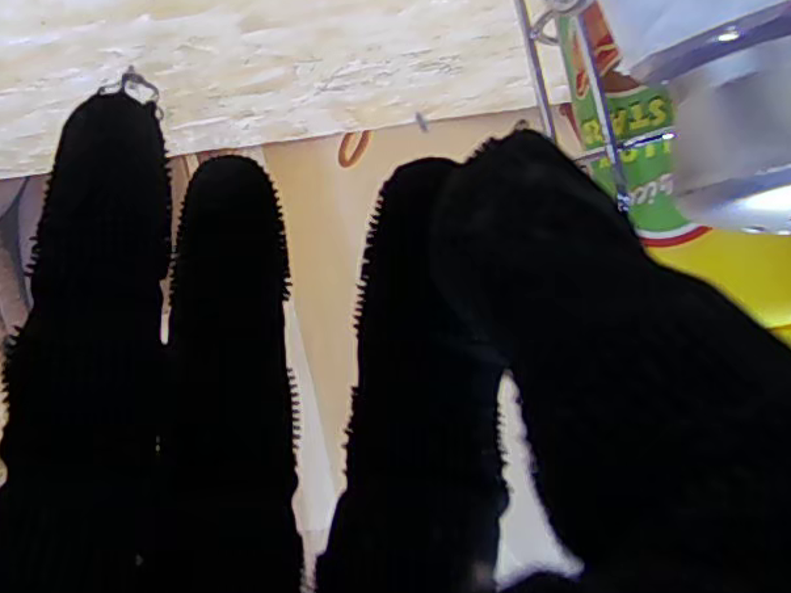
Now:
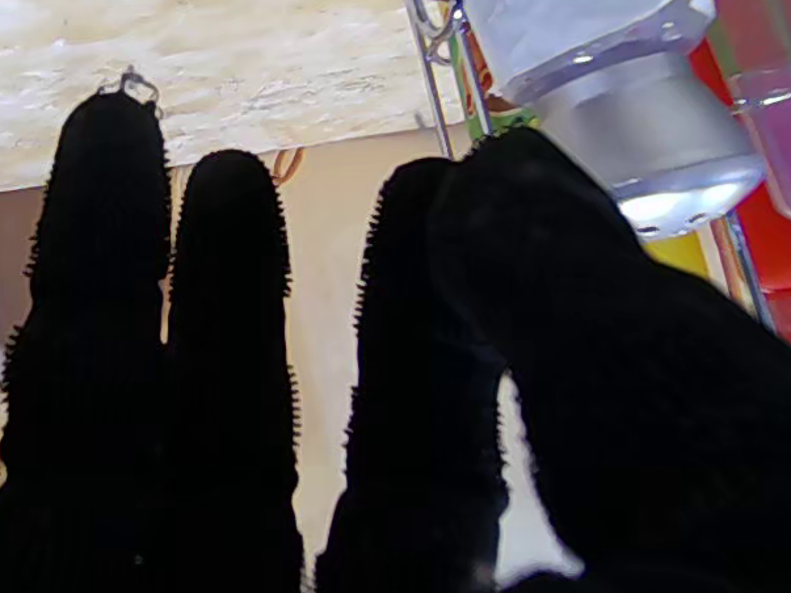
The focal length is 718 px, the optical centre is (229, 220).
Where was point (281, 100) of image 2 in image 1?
[355, 81]
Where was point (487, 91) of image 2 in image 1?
[607, 69]
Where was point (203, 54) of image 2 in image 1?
[284, 31]
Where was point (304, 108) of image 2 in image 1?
[377, 89]
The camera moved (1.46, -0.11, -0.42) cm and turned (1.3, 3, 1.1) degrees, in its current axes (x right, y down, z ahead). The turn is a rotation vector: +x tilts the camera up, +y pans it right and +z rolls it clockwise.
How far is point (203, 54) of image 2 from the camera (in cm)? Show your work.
In image 1: (284, 31)
Lens distortion: small
Corrected for the turn = (284, 31) rotated by (-1.3, -3, -1.1) degrees = (243, 48)
Parallax in x = 243 - 203 = 40 px
Pixels from centre = 243 - 229 = 14 px
Depth = (focal length · move right - pixels from centre · move ahead) / parallax = (718 · 1.46 - 14 · (-0.42)) / 40 = (1048.28 - (-5.88)) / 40 = 1054.16 / 40 = 26.4 cm
